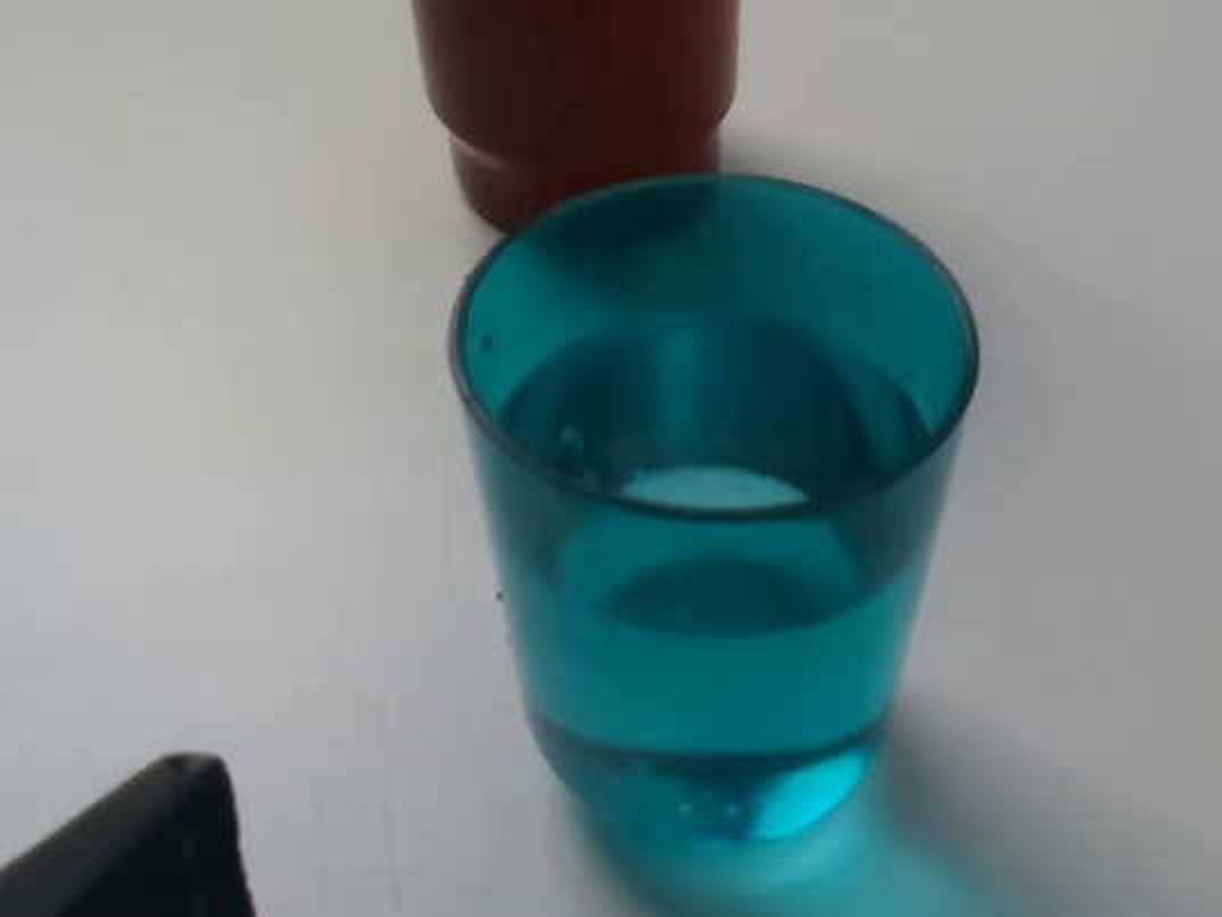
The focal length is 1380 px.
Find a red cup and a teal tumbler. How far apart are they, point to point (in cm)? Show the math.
Red cup: pixel (575, 10), depth ≈ 30.0 cm
Teal tumbler: pixel (717, 370), depth ≈ 23.1 cm
Difference across the image ≈ 8.7 cm
Depth difference = 30.0 − 23.1 = 6.9 cm
Total distance = √(difference across the image² + depth difference²) = √(8.7² + 6.9²) = 11.1 cm
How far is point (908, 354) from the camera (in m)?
0.219
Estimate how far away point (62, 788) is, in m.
0.252
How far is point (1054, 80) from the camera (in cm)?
40.3
